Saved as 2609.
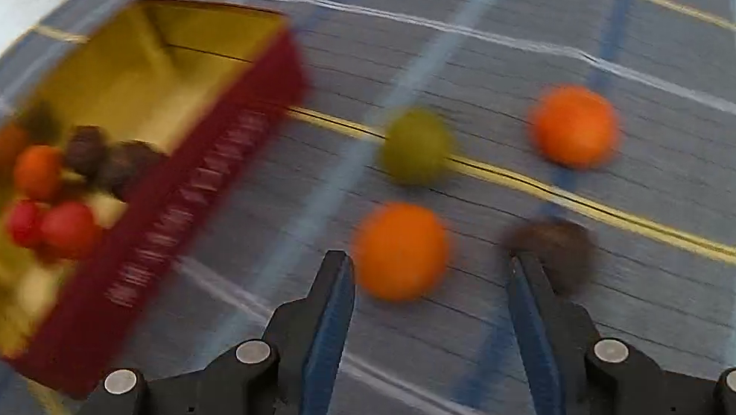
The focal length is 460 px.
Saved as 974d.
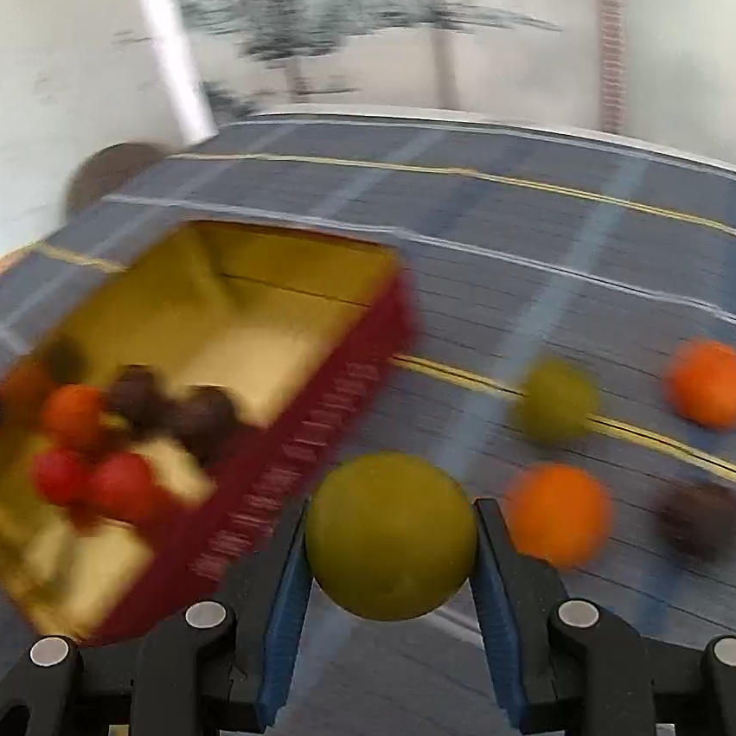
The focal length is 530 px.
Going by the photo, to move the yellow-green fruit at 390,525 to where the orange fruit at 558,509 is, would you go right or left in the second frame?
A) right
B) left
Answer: A) right
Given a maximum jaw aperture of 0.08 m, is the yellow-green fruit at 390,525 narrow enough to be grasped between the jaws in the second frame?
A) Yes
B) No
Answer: A) Yes
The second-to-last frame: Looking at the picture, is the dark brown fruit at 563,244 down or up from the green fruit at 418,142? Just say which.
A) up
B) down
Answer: B) down
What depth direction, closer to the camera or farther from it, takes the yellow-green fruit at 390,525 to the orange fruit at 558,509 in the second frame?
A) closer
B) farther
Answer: B) farther
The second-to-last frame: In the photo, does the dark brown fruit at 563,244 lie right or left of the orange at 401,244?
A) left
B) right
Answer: B) right
